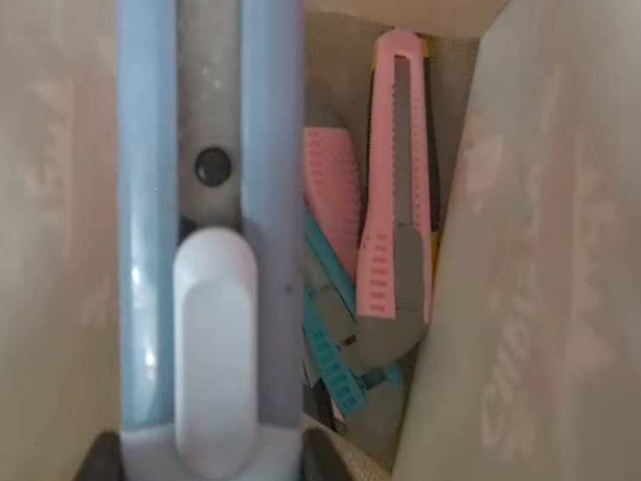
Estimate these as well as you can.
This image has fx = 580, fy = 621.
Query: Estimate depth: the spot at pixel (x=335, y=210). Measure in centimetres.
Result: About 32.3 centimeters.
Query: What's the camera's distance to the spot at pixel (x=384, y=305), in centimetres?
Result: About 31.6 centimeters.
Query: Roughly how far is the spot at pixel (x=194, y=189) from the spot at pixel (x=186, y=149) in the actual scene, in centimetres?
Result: About 0.7 centimeters.
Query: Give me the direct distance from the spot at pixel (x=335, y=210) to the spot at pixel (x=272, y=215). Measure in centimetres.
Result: About 22.4 centimeters.
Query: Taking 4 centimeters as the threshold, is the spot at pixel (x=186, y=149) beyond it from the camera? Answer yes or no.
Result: Yes.
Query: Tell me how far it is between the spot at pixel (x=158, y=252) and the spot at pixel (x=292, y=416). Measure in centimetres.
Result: About 3.5 centimeters.
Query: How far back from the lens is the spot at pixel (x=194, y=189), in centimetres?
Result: About 9.8 centimeters.
